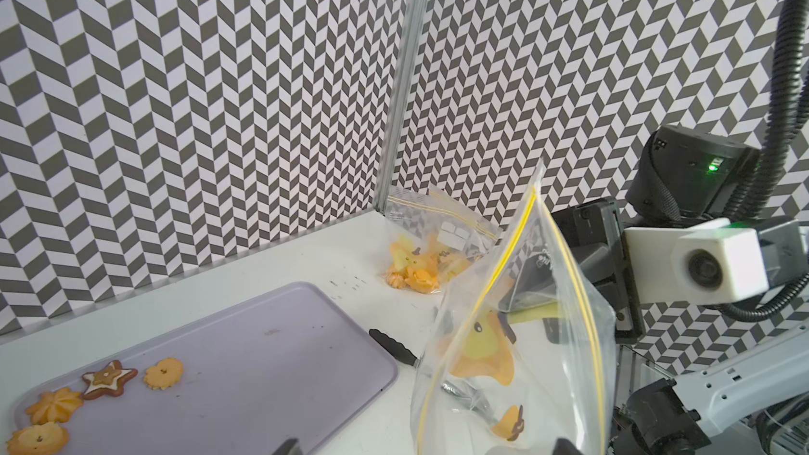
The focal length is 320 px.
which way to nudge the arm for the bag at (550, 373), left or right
right
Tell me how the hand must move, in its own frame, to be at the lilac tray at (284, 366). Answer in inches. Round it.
7 inches left, 11 inches down, 12 inches forward
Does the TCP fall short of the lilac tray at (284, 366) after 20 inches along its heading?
no
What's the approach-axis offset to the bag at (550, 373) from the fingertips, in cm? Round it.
3 centimeters
